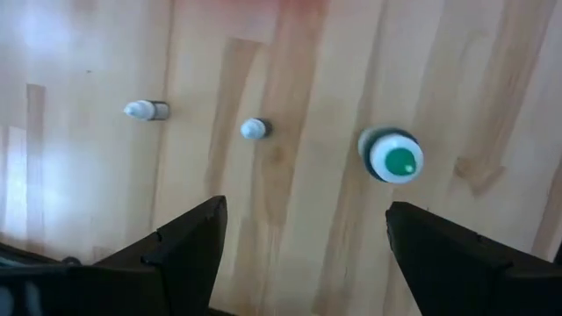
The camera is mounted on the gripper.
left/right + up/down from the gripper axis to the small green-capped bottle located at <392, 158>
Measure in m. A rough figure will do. Right: 0.04 metres, then up: 0.01 metres.
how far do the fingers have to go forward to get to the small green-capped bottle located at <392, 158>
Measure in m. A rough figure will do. 0.03 metres.
